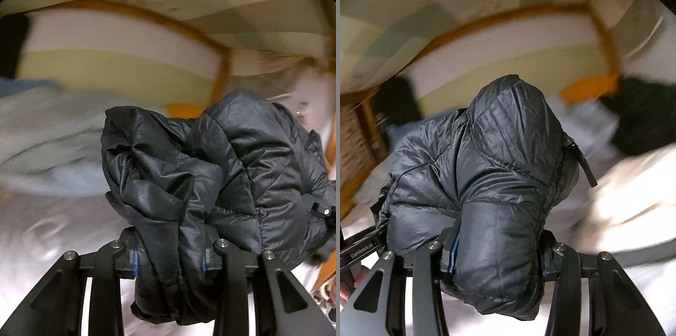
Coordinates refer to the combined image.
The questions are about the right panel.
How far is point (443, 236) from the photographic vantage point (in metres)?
0.090

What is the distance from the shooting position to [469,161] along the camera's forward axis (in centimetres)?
10.7

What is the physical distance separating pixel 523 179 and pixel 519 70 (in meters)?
1.034

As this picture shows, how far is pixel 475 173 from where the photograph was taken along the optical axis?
0.100 m

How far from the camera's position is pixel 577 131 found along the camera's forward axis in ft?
1.796

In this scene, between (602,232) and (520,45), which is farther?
(520,45)

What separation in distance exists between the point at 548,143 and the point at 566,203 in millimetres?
367

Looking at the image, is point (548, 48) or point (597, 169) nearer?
point (597, 169)

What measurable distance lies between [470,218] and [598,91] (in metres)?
0.961

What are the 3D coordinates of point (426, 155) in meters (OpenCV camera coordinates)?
(-0.076, -0.012, 0.136)

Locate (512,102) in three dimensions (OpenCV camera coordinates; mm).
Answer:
(4, -45, 104)

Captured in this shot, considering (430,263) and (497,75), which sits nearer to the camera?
(430,263)

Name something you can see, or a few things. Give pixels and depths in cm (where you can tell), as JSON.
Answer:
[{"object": "jacket", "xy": [497, 155], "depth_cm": 10.0}, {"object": "dark garment", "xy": [652, 116]}]

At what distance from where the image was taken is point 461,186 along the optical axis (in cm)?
10.6

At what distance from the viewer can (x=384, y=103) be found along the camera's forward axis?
89.9 cm

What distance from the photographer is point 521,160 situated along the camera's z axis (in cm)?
9.7

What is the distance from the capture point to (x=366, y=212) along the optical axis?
1.964ft

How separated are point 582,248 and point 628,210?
120 mm
